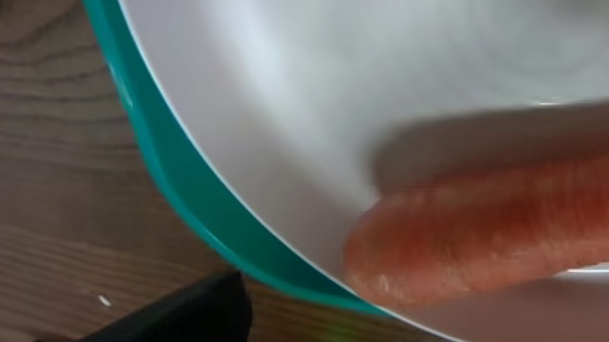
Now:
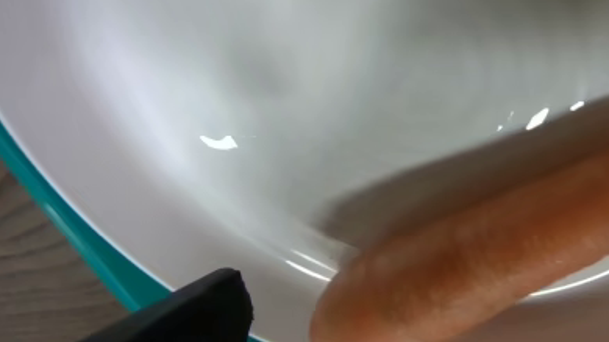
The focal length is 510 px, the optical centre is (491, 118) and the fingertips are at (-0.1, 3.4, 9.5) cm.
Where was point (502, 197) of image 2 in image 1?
[587, 160]
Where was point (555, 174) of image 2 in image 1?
out of view
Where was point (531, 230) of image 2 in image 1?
out of view
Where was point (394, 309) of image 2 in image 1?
[449, 245]
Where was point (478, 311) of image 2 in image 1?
[535, 268]
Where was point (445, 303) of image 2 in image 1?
[506, 251]
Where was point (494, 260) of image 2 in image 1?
[570, 219]
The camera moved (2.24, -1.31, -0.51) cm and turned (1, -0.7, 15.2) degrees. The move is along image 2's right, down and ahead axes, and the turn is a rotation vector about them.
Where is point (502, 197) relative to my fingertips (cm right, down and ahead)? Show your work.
Match in image 1: (587, 160)
Lens distortion: small
Corrected for the turn = (587, 160) rotated by (-1, 0.7, -15.2) degrees = (602, 141)
Parallax in x = 602 - 502 = 100 px
Pixels from centre = 602 - 491 = 111 px
Depth = (focal length × move right - pixels from centre × move ahead) / parallax = (510 × 2.24 - 111 × (-0.51)) / 100 = (1142.4 - (-56.61)) / 100 = 1199.01 / 100 = 12.0 cm
Right of the camera = (x - centre x) × depth / focal length = (502 - 491) × 12.0 / 510 = 0.3 cm
Down from the camera = (y - centre y) × depth / focal length = (197 - 118) × 12.0 / 510 = 1.9 cm
From the fingertips = (right, down, depth) - fingertips = (0.3, 1.9, 12.0) - (-0.1, 3.4, 9.5) = (0.4, -1.5, 2.5) cm
Between the fingers? no
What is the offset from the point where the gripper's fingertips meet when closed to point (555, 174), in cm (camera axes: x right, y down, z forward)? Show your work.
Match in image 1: out of view, so can't triangulate
Depth ≈ 11.3 cm
Right of the camera = (x - centre x) × depth / focal length = (555 - 491) × 11.3 / 510 = 1.4 cm
Down from the camera = (y - centre y) × depth / focal length = (174 - 118) × 11.3 / 510 = 1.2 cm
From the fingertips = (right, down, depth) - fingertips = (1.4, 1.2, 11.3) - (-0.1, 3.4, 9.5) = (1.5, -2.2, 1.8) cm
Between the fingers? no
